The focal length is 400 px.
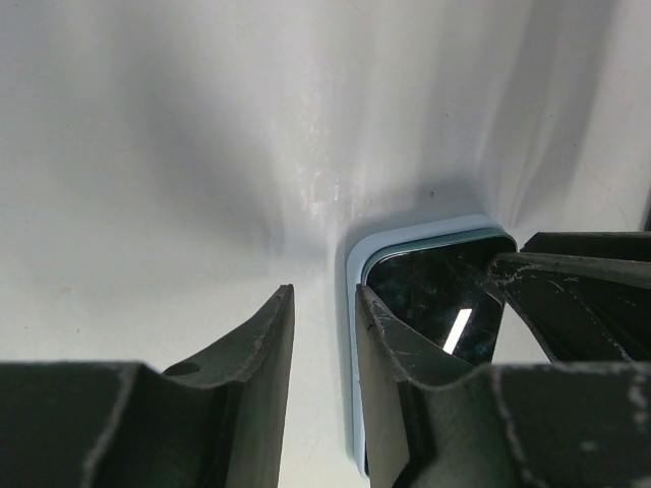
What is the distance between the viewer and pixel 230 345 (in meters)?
0.09

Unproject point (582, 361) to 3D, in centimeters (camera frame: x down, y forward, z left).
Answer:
(4.2, 13.5, -9.1)

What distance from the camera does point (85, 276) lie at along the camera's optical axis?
13.6 centimetres

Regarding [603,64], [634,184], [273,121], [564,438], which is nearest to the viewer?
[564,438]

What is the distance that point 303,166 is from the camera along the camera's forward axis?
0.475 ft

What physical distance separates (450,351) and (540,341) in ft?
0.16

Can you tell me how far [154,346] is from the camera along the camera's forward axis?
0.15m

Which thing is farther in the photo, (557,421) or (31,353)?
(31,353)

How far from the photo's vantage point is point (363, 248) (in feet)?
0.54

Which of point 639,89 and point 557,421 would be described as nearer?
point 557,421

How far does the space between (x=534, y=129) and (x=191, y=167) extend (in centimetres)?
14.4

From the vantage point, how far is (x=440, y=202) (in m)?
0.17

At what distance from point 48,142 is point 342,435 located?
18.9 cm

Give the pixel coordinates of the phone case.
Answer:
[353, 280]

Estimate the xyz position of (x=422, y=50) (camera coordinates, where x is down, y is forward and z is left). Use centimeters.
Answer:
(-6.9, 14.1, -3.6)

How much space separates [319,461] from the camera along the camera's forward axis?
0.21 meters

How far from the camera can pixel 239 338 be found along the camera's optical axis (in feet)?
0.30

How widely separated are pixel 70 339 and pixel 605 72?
24.5cm
